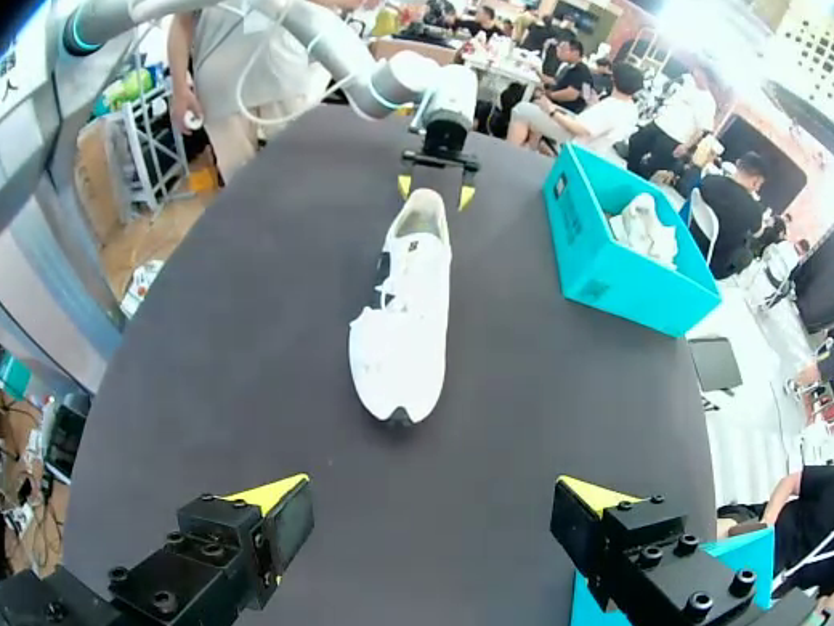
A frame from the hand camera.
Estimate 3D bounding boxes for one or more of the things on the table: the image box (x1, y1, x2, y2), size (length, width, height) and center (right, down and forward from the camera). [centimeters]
white sneaker: [348, 189, 452, 425]; [27.3, 9.8, 10.8]; [-1.5, -1.1, 38.5] cm

